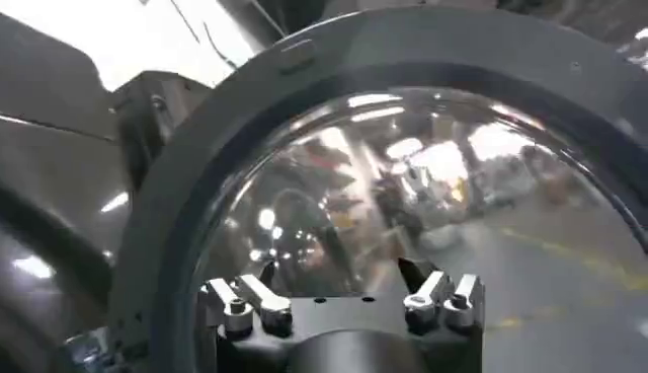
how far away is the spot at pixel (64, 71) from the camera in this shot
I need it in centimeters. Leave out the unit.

40.6

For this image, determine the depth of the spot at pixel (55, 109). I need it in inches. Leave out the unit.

14.6

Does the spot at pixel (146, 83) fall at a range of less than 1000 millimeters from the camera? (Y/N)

Y

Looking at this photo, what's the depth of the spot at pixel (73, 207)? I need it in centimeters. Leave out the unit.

33.7

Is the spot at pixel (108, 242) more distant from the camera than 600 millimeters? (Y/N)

N

